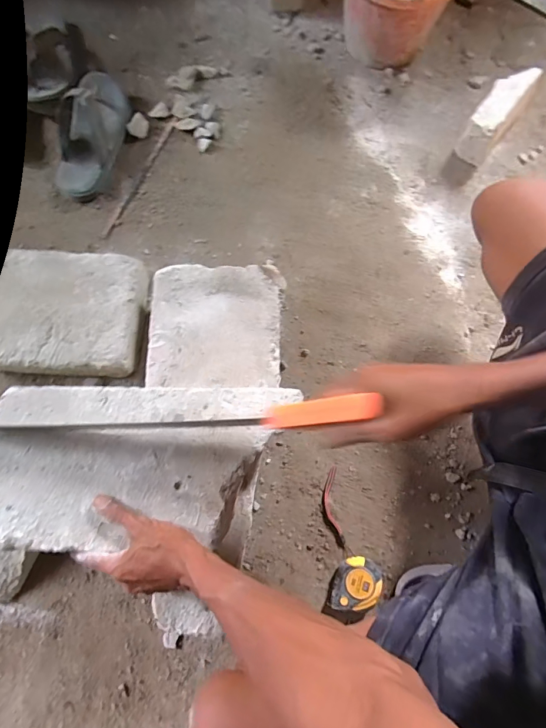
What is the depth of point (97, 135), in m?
0.738
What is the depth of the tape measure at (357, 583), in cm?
57.5
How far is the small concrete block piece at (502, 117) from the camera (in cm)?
75.6
